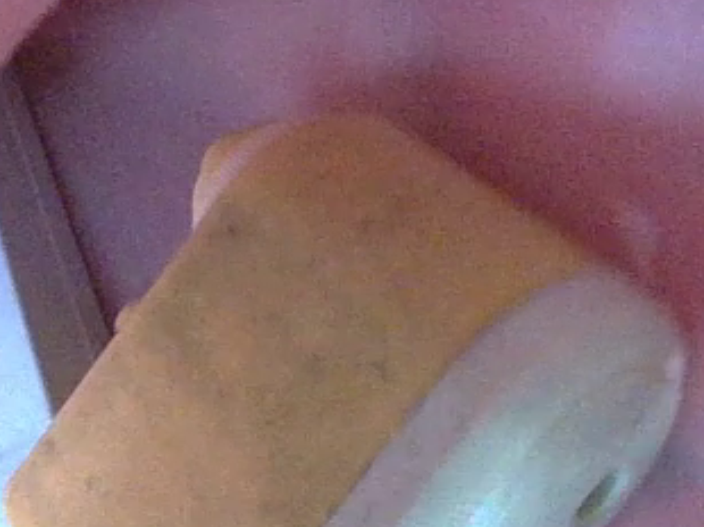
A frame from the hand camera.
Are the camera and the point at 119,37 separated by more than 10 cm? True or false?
True

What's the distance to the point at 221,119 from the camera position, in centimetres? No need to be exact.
16

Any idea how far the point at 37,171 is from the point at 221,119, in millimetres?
43

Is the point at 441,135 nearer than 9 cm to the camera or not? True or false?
False

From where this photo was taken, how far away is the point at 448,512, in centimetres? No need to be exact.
9

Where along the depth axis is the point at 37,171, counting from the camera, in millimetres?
175

